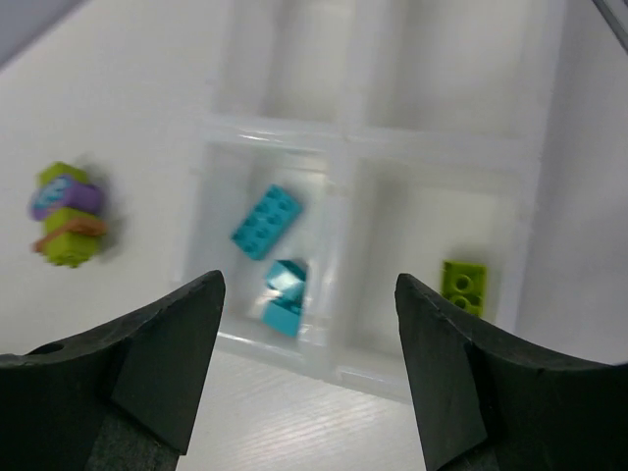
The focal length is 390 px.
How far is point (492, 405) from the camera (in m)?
0.06
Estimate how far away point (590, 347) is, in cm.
27.7
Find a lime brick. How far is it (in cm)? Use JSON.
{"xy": [463, 287], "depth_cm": 28.3}
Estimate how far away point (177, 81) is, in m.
0.39
